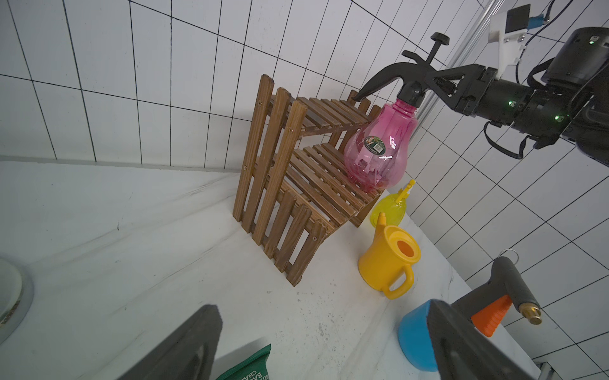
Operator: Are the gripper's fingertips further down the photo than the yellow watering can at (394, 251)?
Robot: Yes.
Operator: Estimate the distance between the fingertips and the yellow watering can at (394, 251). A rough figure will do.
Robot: The Euclidean distance from the gripper fingertips to the yellow watering can at (394, 251) is 38 centimetres.
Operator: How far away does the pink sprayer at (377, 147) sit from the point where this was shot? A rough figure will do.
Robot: In camera coordinates, the pink sprayer at (377, 147) has a depth of 42 centimetres.
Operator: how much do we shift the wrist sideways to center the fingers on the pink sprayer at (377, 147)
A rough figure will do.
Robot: Seen from the wrist camera, the pink sprayer at (377, 147) is offset from the fingertips by 12 centimetres right.
